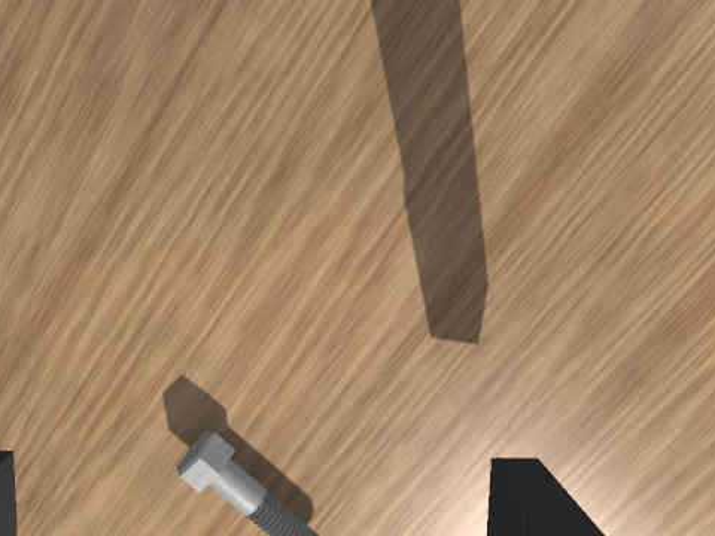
What's the spatial distance between the bolt near x=237, y=486 and the point at x=61, y=121 (mm)? Digits only. 91
Need depth of the point at x=608, y=157 from the camera. Report lengths in mm. Digits only. 147
How much distance separates the camera from the bolt near x=237, y=486 (mm)? Digits only. 163
What's the distance to the point at x=105, y=203 from the camera position (mm)? Digits only. 153
